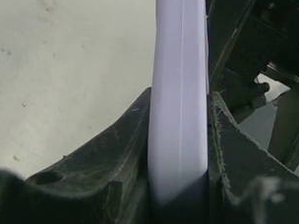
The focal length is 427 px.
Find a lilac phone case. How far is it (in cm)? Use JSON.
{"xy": [178, 34], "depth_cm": 10.5}
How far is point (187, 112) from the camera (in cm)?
9.0
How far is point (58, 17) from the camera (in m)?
0.570
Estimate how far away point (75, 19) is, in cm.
59.2
